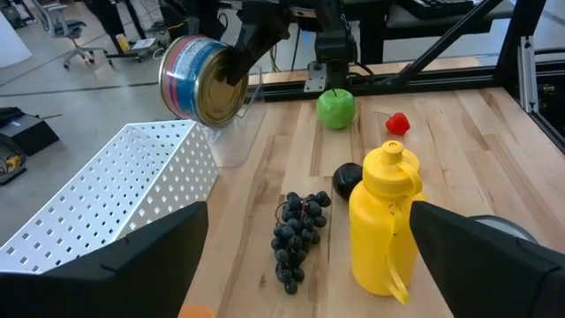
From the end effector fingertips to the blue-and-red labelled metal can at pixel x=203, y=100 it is 18.2 centimeters.
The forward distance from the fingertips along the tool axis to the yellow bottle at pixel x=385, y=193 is 12.1 centimeters.
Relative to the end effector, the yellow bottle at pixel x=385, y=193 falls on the right.
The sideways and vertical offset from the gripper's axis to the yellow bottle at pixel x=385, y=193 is 7.4 centimeters to the right and 5.3 centimeters down.
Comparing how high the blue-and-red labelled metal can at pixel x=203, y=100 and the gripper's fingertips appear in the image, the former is higher.
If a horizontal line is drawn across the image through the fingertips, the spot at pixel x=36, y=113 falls above it.
